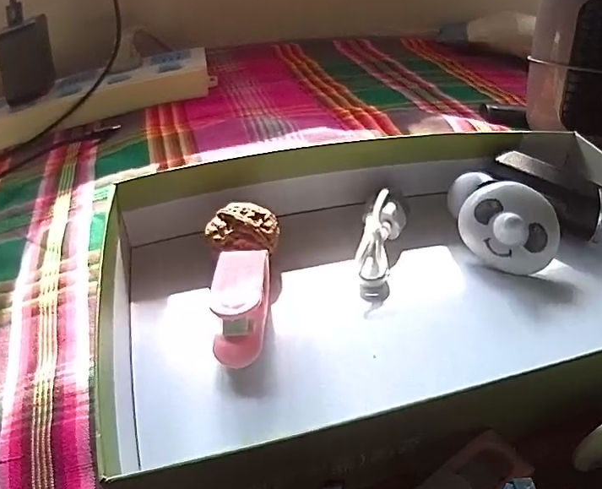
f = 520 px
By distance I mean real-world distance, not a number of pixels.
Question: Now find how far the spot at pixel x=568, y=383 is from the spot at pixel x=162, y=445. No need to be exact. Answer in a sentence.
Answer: The direct distance between the spot at pixel x=162, y=445 and the spot at pixel x=568, y=383 works out to 0.13 meters.

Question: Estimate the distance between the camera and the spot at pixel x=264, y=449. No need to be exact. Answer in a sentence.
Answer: The scene depth at the spot at pixel x=264, y=449 is 0.11 meters.

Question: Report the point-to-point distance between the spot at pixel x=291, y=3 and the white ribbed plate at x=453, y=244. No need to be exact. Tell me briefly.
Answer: I don't see a white ribbed plate.

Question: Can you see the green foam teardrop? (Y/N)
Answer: N.

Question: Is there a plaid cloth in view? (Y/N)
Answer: Y.

